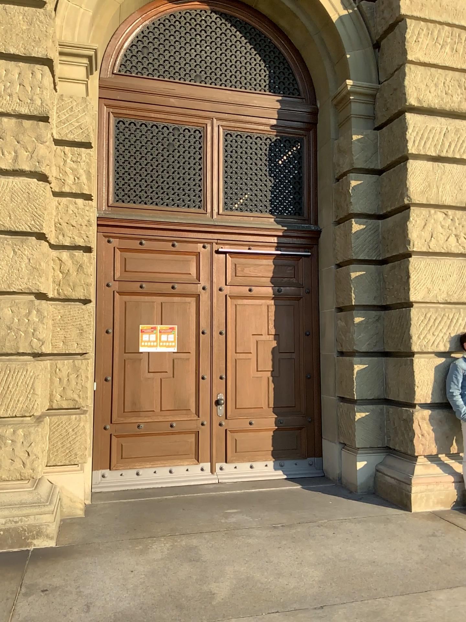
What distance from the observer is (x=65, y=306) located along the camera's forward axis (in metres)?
4.87

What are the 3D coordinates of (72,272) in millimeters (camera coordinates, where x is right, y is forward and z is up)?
(-1533, 4961, 309)

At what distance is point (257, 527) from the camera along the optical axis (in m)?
4.38

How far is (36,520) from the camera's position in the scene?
158 inches

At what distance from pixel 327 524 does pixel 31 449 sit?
261 centimetres

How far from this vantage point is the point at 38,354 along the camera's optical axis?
176 inches

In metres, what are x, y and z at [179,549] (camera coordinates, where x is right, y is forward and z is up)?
(-0.40, 3.90, -1.85)

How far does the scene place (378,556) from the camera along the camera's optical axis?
3760 mm

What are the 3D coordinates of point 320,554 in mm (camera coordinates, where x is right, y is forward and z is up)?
(654, 3811, -1845)

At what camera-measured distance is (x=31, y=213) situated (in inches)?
177

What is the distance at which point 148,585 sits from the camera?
331 cm

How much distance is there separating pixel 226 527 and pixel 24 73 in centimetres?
431

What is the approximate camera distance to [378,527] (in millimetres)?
4402

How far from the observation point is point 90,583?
11.0 ft
